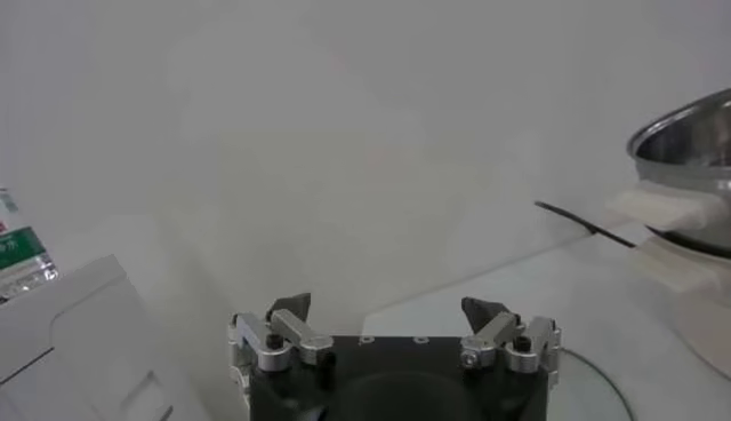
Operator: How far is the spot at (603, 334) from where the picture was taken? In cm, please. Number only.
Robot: 46.5
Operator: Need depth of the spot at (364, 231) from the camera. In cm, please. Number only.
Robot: 67.4
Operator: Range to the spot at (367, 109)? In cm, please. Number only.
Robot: 61.2
